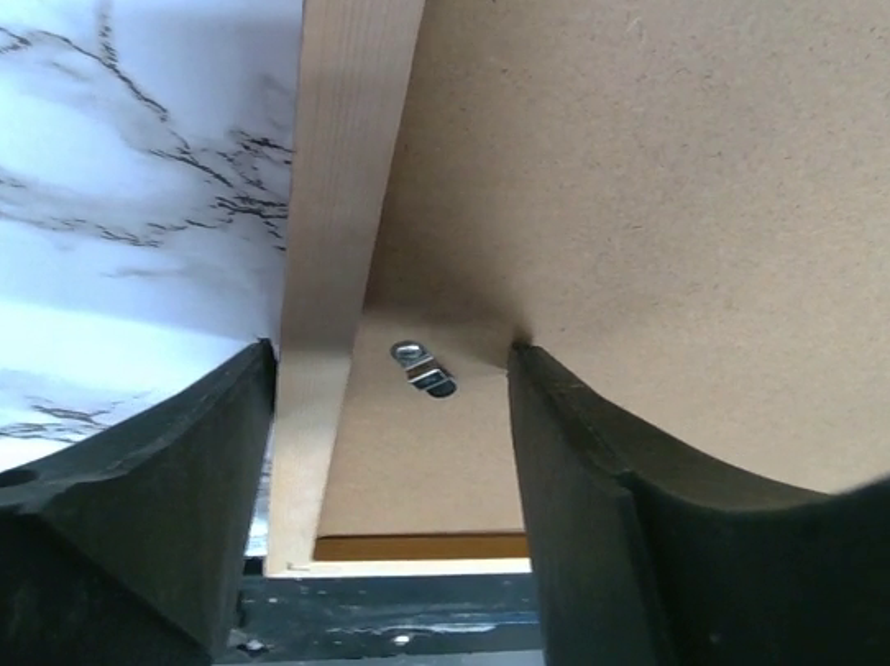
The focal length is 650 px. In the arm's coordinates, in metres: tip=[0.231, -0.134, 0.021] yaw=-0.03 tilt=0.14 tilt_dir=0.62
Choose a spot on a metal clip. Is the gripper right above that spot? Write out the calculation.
Metal clip: pixel (424, 368)
Where the gripper would land: (395, 347)
Gap right in the picture ~ 0.007 m
Gap up in the picture ~ -0.009 m
Picture right, in the arm's axes = (cos(yaw), sin(yaw)) = (cos(-0.03), sin(-0.03)) = (1.000, -0.030)
Picture up, in the arm's axes = (-sin(yaw), cos(yaw)) = (0.030, 1.000)
Move = gap right * picture right + gap up * picture up = 0.007 * (1.000, -0.030) + (-0.009) * (0.030, 1.000) = (0.007, -0.009) m
Goal = tip + move = (0.231, -0.134) + (0.007, -0.009) = (0.238, -0.143) m
Length of the move = sqrt(0.007**2 + (-0.009)**2) = 0.011 m
Lined up (within 0.02 m)? 0.011 < 0.02, so yes
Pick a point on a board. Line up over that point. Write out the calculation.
Board: pixel (683, 125)
Where the gripper would land: (395, 347)
Gap right in the picture ~ 0.052 m
Gap up in the picture ~ 0.059 m
Picture right, in the arm's axes = (cos(yaw), sin(yaw)) = (cos(-0.03), sin(-0.03)) = (1.000, -0.030)
Picture up, in the arm's axes = (-sin(yaw), cos(yaw)) = (0.030, 1.000)
Move = gap right * picture right + gap up * picture up = 0.052 * (1.000, -0.030) + 0.059 * (0.030, 1.000) = (0.054, 0.057) m
Goal = tip + move = (0.231, -0.134) + (0.054, 0.057) = (0.285, -0.077) m
Length of the move = sqrt(0.054**2 + 0.057**2) = 0.079 m
Already lined up (within 0.02 m)? 0.079 >= 0.02, so no
